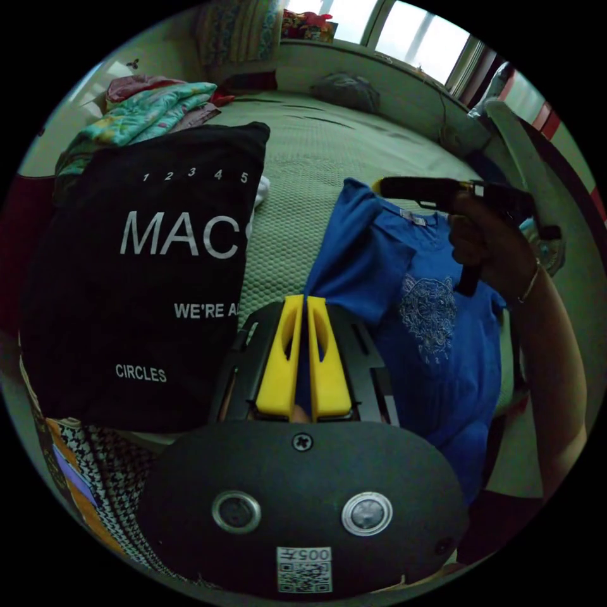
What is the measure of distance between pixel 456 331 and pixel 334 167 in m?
0.479

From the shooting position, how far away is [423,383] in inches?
9.93

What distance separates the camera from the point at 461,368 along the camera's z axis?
0.264m

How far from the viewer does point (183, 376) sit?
0.161 meters

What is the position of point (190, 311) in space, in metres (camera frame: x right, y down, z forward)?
(-0.127, 0.003, 0.167)

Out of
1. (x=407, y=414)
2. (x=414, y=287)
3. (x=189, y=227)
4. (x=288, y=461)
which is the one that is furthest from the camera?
(x=414, y=287)

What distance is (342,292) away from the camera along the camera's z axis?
0.251 m

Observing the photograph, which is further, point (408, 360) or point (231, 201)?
point (408, 360)

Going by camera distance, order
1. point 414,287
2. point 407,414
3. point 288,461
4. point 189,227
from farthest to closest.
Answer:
point 414,287
point 407,414
point 189,227
point 288,461

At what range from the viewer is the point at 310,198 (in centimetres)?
31.2

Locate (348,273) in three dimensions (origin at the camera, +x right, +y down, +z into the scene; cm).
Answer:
(6.2, -5.4, 25.9)

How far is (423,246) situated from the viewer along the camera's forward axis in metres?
0.331

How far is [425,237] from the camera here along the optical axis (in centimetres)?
34.3

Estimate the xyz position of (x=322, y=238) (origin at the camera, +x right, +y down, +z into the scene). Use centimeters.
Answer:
(2.7, -12.1, 28.7)

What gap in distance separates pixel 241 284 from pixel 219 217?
0.288ft

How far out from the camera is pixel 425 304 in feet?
0.932

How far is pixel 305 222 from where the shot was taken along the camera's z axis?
0.293 meters

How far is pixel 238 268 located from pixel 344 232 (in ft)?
0.581

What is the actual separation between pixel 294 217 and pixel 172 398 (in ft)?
1.079

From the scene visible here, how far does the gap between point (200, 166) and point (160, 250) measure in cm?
11.8

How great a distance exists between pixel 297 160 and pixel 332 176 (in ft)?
0.324

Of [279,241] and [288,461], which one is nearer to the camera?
[288,461]

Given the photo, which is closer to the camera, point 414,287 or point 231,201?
point 231,201
